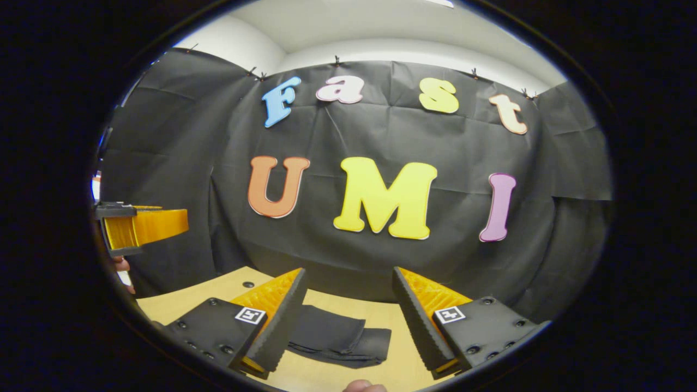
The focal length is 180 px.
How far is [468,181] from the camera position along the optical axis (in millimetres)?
536

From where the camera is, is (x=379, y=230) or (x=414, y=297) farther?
(x=379, y=230)

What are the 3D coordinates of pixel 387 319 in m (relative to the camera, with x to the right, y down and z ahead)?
(0.140, 0.503, 0.474)

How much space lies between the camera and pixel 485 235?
0.491 m

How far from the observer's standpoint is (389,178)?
60.6 centimetres

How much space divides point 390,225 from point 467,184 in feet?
1.098

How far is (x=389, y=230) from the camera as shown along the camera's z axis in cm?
57.6

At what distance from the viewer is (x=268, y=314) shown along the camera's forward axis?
6.8 centimetres

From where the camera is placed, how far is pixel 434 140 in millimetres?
594

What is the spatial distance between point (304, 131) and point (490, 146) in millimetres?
815

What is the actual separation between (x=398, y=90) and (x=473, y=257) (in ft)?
2.837

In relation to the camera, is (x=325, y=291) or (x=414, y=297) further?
(x=325, y=291)

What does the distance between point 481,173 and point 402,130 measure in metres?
0.370

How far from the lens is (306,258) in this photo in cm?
62.0

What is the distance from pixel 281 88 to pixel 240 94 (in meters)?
0.241

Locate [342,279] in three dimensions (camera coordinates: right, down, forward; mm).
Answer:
(-25, 366, 606)

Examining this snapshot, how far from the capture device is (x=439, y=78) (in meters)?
0.622

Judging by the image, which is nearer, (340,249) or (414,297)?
(414,297)

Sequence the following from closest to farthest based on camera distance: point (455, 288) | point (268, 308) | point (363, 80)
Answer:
point (268, 308)
point (455, 288)
point (363, 80)

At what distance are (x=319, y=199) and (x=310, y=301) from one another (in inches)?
18.39

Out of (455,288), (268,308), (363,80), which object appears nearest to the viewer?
(268,308)

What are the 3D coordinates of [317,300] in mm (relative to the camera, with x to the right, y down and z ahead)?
(-127, 473, 582)

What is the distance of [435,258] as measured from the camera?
0.523 metres
